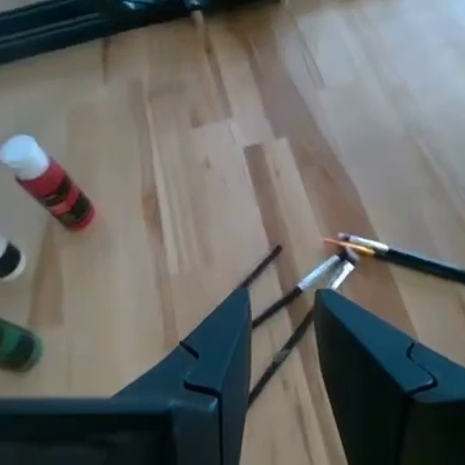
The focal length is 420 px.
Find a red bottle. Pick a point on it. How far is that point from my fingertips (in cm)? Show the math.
Where the fingertips would meet: at (291, 303), depth ≈ 10.9 cm
Red bottle: at (44, 180), depth ≈ 32.3 cm
Forward = object depth - fingertip depth = 32.3 - 10.9 = 21.4 cm
Right of the fingertips ≈ -17.0 cm
Down from the fingertips ≈ -5.9 cm
Distance = sqrt(forward^2 + right^2 + down^2) = sqrt(21.4^2 + (-17.0)^2 + (-5.9)^2) = 28.0 cm
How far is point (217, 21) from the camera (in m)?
0.50
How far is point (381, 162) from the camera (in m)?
0.38
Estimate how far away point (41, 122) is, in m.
0.46
